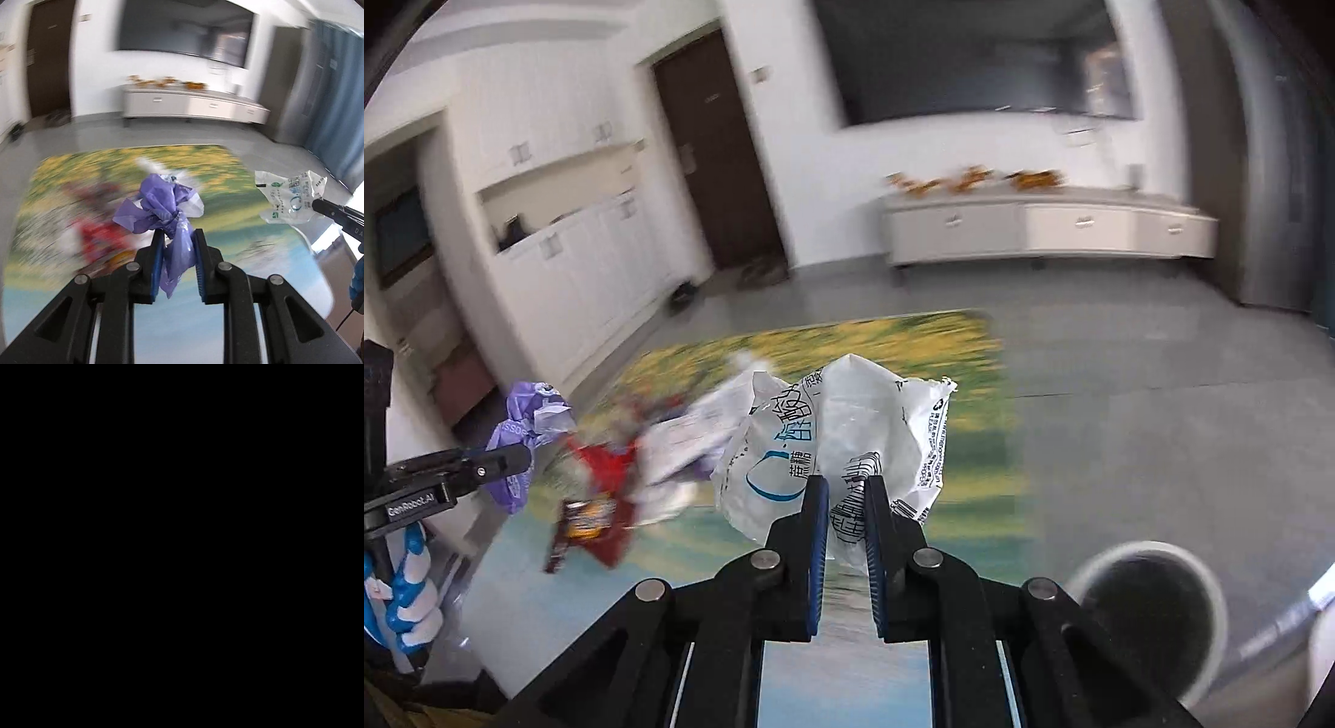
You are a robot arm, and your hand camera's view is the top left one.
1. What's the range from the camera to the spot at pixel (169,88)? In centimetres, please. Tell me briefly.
158.2cm.
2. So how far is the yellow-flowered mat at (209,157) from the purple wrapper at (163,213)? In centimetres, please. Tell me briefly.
approx 39.9cm
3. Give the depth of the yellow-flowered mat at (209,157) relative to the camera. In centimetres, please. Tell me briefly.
The yellow-flowered mat at (209,157) sits about 49.9cm away.
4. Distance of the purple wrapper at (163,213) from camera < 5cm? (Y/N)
N
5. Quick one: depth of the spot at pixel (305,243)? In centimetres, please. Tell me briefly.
It's about 29.2cm away.
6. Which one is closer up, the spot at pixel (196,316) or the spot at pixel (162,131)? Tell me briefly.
The nearer one is the spot at pixel (196,316).
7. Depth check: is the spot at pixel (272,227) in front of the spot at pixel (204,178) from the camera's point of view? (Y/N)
Y
